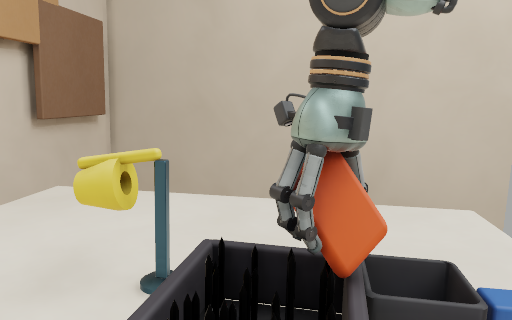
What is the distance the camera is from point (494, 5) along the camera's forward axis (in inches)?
72.77

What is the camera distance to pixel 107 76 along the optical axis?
2141 mm

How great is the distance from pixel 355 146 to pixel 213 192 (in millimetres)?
1805

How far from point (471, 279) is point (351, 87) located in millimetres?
473

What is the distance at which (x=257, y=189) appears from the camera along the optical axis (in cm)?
213.3

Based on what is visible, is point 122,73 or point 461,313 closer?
point 461,313

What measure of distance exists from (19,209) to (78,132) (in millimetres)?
979

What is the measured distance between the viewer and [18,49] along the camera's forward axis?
148.8 centimetres

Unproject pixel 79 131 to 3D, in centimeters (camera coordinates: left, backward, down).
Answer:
(83.5, -190.6, -13.5)

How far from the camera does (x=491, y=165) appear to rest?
1.96 metres

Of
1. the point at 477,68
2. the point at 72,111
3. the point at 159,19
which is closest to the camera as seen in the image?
the point at 72,111

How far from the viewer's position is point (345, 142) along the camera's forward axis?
1.267 ft

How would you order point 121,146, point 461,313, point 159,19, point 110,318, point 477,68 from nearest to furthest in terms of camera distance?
point 461,313, point 110,318, point 477,68, point 159,19, point 121,146

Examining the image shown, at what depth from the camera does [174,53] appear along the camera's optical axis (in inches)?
82.06

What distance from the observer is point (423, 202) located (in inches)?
79.73

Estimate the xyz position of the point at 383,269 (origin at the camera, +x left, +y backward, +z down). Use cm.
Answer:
(-16.4, -51.9, 14.1)

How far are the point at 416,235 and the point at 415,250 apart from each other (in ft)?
0.32

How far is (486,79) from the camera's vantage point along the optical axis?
1.90m

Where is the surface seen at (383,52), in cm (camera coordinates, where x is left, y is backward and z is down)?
(-61.6, -194.4, -51.9)

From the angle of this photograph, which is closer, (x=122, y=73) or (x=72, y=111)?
(x=72, y=111)

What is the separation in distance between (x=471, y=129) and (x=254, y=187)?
3.623 ft

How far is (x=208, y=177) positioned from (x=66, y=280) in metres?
1.54

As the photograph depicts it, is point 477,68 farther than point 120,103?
No
